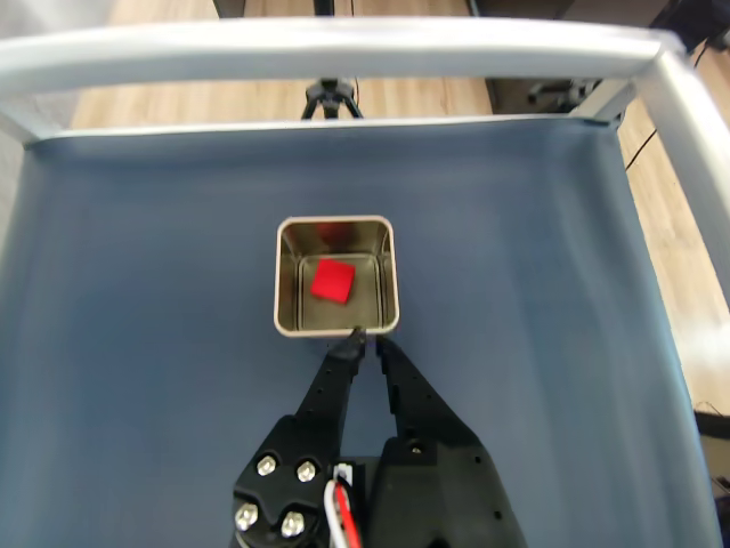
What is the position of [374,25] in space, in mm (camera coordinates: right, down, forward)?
(12, -166, 187)

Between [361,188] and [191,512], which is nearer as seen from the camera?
[191,512]

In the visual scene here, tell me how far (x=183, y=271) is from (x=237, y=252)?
44 millimetres

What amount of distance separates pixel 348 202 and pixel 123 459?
0.822ft

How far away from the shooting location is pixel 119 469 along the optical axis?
0.187 meters

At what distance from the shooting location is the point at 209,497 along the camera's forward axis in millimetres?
185

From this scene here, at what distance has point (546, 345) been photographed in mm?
228

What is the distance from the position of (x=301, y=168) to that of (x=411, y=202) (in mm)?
105

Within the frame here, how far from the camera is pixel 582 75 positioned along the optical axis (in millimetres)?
212

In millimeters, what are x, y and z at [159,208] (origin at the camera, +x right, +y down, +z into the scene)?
(-169, -56, 240)

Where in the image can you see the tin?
[282,287]

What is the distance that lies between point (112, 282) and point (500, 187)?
34.1cm

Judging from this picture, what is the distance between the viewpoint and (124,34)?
17.5cm

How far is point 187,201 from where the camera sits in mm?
243

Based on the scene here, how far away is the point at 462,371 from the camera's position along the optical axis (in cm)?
21.8

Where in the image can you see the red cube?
(333, 282)

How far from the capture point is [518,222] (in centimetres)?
25.5
